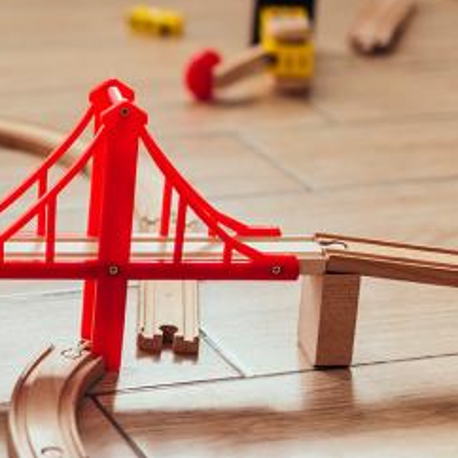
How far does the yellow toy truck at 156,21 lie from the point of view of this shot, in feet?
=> 9.1
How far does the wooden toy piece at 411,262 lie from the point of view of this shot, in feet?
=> 5.6
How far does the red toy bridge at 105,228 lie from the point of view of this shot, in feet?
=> 5.4
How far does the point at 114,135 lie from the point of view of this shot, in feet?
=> 5.3
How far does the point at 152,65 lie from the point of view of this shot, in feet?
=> 8.6
